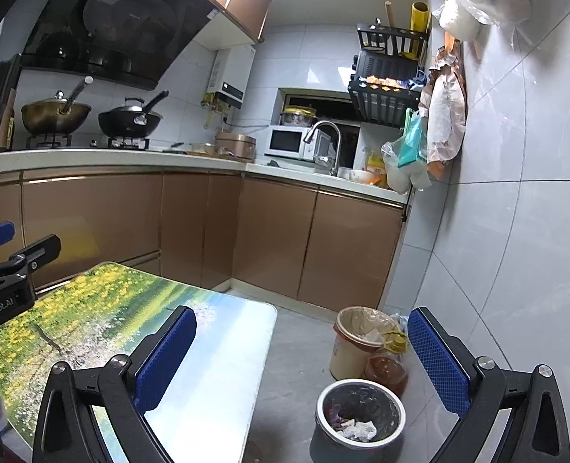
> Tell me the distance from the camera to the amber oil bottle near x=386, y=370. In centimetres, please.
72.3cm
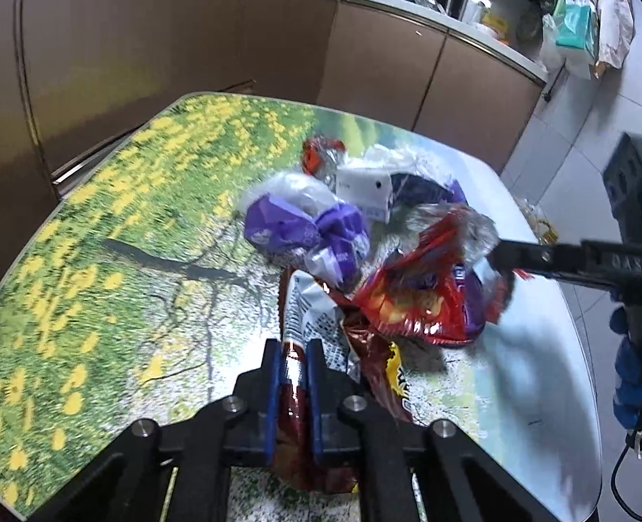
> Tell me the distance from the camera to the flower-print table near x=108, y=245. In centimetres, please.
18.7cm
